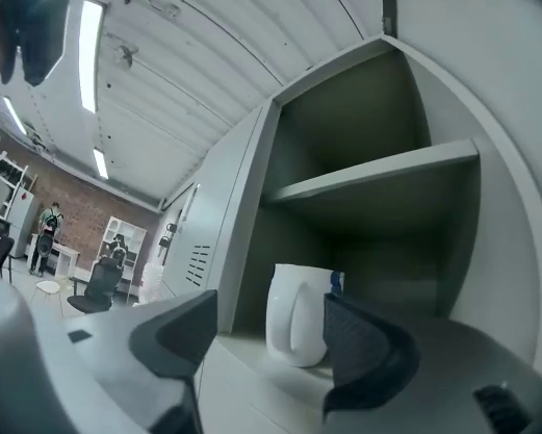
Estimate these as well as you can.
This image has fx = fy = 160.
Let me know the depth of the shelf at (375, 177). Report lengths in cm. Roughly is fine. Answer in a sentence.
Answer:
From where the picture was taken, the shelf at (375, 177) is about 15 cm away.
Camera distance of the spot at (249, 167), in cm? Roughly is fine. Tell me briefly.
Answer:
The spot at (249, 167) is at a depth of 23 cm.
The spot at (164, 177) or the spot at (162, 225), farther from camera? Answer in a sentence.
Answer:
Of the spot at (164, 177) and the spot at (162, 225), the more distant from the viewpoint is the spot at (162, 225).
